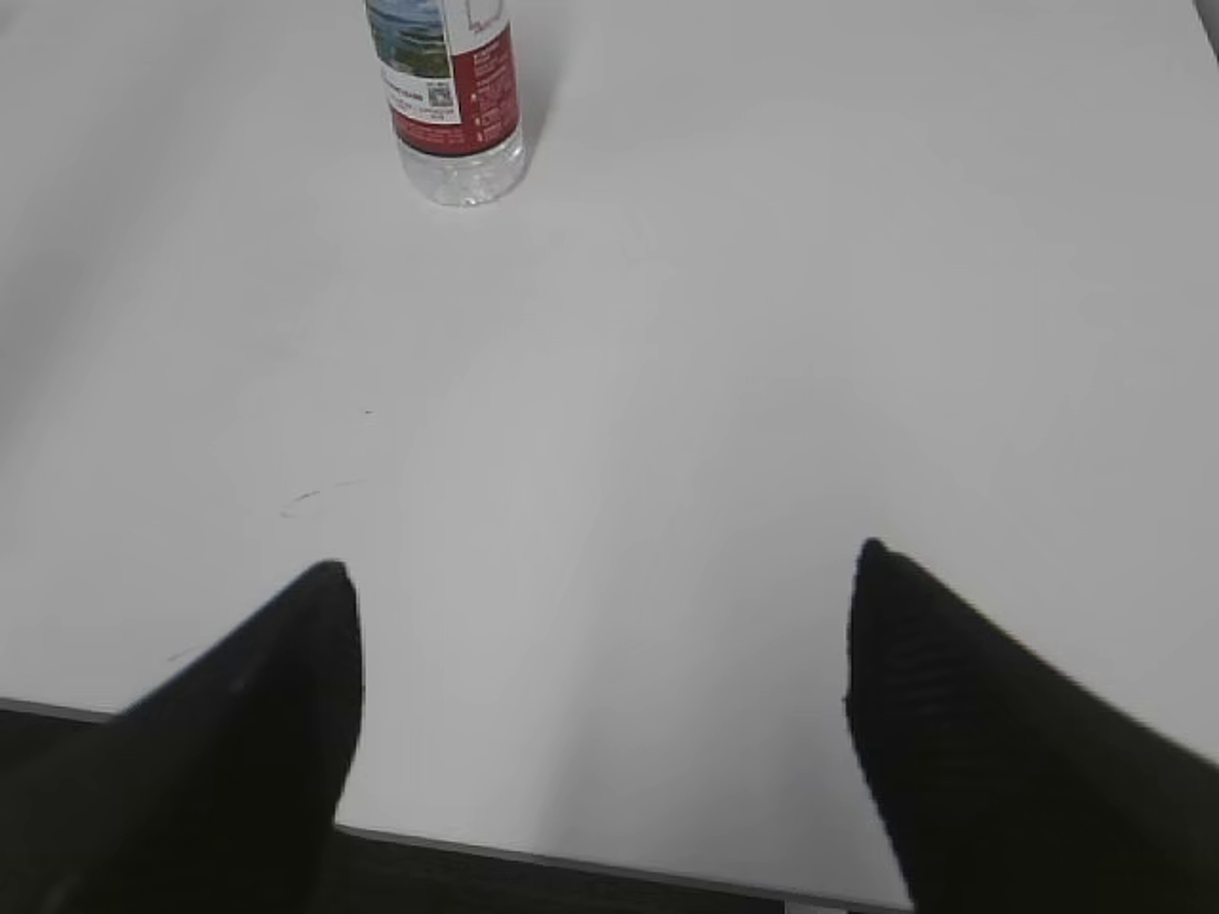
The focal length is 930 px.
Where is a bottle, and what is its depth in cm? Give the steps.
Position in the image: (442, 48)
Endpoints: (392, 106), (516, 91)
Apparent size = √((516 − 392)² + (106 − 91)²) = 125 px
Physical size ≈ 5.8 cm
Distance = focal length × physical size / apparent size = 930 × 5.8 / 125 = 43.2 cm
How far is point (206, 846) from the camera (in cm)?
7.6
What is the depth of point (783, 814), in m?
0.311
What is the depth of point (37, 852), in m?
0.064
